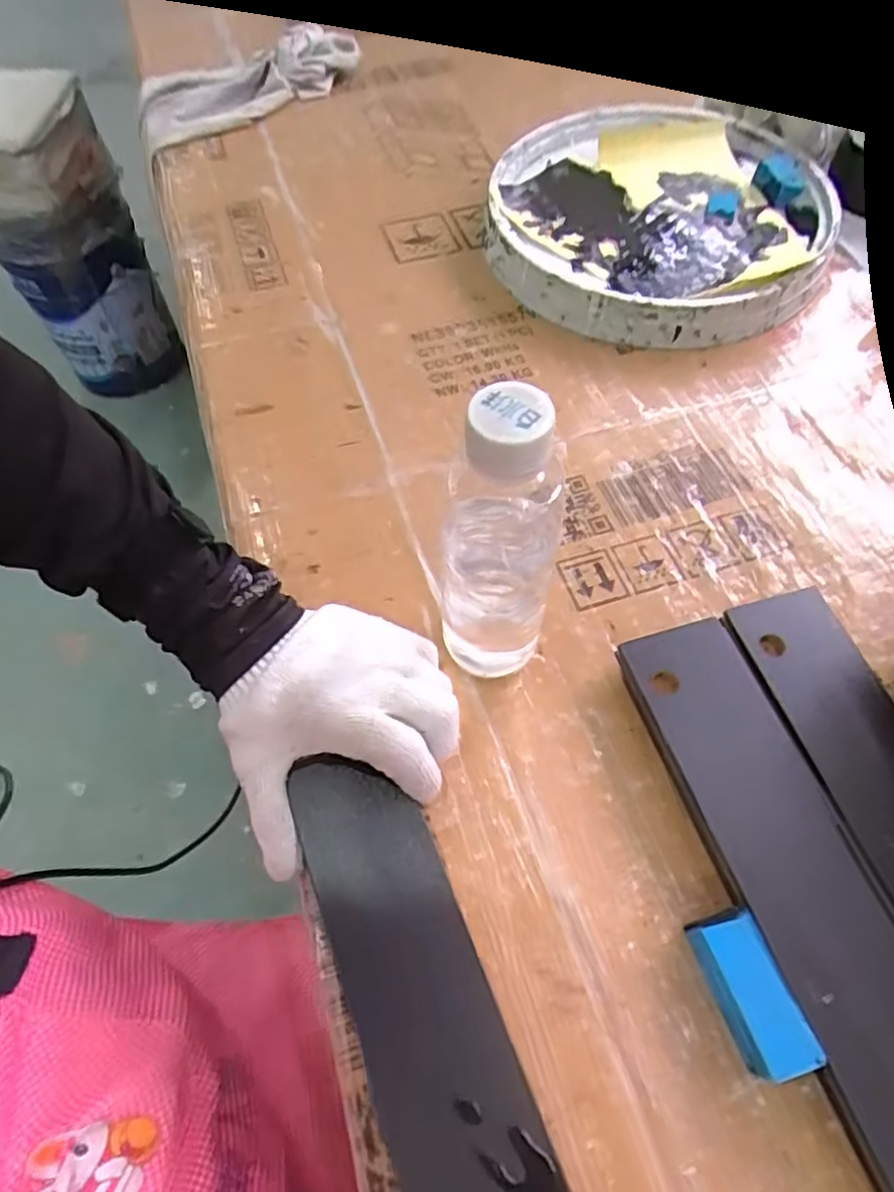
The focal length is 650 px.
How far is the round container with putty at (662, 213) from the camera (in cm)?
57.4
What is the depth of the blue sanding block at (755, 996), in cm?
28.7
